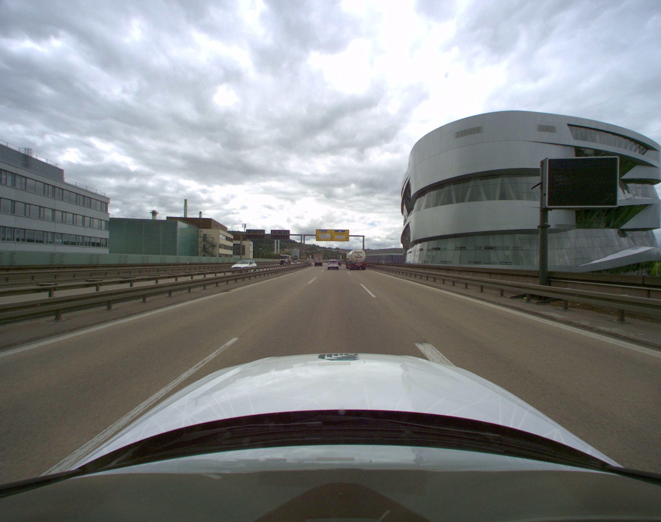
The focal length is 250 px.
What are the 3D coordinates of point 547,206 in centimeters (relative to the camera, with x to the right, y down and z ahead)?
(688, -171, 801)

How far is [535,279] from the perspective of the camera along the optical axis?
9.14m

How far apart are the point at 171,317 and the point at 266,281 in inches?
492

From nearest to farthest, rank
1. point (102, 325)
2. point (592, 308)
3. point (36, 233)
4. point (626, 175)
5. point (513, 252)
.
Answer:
point (102, 325) → point (592, 308) → point (626, 175) → point (36, 233) → point (513, 252)

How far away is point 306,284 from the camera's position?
53.6ft

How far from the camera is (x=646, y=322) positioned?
17.4ft

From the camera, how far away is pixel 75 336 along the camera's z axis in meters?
5.23

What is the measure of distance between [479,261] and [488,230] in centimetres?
749

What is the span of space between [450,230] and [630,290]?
60.5 m

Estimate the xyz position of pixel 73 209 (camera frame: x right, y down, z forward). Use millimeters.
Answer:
(-45701, -8688, 43129)

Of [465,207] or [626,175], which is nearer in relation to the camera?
[626,175]

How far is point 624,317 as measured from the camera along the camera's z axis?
5883 mm

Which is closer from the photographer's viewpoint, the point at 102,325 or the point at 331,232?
the point at 102,325

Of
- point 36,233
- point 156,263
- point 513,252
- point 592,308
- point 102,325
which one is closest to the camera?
point 102,325

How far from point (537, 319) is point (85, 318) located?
11582 millimetres

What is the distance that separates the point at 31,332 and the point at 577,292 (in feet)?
40.9

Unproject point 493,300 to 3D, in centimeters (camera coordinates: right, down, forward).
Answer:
(553, 142, 863)

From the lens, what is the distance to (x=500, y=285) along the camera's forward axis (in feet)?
29.9

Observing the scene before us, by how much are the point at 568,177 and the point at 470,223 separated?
5750 centimetres

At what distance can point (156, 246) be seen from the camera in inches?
3127

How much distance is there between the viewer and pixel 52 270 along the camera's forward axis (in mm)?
19371

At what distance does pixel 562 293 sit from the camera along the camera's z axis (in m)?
6.62

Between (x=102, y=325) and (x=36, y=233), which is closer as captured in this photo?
(x=102, y=325)
